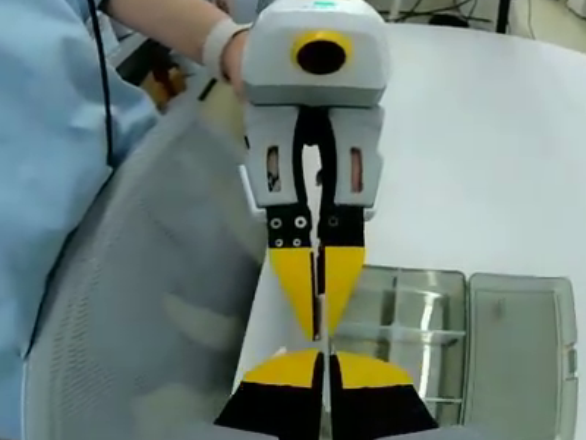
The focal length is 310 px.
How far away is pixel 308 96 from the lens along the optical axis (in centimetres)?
15.2

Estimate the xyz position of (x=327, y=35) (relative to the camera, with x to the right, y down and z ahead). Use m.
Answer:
(0.013, -0.076, 0.112)

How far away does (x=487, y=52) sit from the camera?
0.469 metres

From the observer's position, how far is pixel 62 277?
20.0 centimetres

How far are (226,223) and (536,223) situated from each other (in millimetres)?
350

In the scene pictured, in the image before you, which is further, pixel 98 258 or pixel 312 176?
pixel 312 176

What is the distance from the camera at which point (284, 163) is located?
0.525 ft

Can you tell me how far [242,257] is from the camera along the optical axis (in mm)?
350

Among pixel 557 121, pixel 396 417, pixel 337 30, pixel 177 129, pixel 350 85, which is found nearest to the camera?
pixel 396 417

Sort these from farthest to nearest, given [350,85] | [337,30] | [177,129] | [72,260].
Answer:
1. [177,129]
2. [72,260]
3. [350,85]
4. [337,30]

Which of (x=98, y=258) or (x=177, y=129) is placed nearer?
(x=98, y=258)

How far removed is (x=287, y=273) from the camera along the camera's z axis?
0.154 metres

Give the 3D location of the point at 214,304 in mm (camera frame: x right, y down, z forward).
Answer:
(-88, 93, 330)

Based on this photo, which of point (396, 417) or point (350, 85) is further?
point (350, 85)

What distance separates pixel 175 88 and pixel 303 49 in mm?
1949

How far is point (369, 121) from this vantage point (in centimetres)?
16.5

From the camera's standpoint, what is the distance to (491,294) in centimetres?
22.3

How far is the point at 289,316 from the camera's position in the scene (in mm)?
289

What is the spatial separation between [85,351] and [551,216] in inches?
19.42

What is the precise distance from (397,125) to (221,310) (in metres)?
0.329

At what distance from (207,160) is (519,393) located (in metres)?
0.363

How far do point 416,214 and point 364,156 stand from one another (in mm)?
183

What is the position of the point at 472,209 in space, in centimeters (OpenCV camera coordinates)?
(19.7, -1.2, 30.2)
